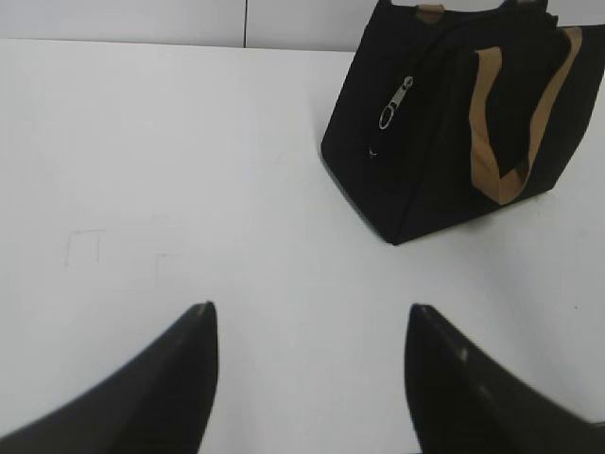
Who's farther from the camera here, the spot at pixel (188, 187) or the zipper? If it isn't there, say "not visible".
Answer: The spot at pixel (188, 187)
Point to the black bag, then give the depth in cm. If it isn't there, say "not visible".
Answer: (415, 161), 38.5 centimetres
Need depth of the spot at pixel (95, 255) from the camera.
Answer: 42.4 centimetres
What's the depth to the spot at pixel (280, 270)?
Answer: 43.2 centimetres
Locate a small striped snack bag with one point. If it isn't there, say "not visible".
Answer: not visible
